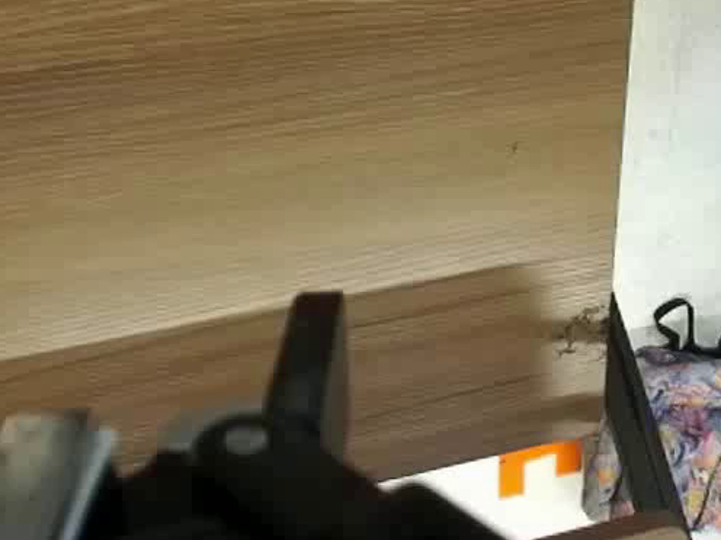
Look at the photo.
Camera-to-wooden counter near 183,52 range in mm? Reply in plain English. The range from the camera to the wooden counter near 183,52 is 524 millimeters.
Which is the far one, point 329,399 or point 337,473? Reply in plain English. Ranking point 329,399 and point 337,473 by depth, the farther comes out as point 329,399.
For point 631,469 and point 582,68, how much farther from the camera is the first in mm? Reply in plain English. The depth gap between point 582,68 and the farther point 631,469 is 135 millimeters.
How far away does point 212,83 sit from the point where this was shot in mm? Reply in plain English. Point 212,83 appears at a camera distance of 536 millimeters.
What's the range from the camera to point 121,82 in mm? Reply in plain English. Point 121,82 appears at a camera distance of 527 millimeters.
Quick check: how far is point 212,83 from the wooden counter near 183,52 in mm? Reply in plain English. As the crow flies, point 212,83 to the wooden counter near 183,52 is 21 millimeters.
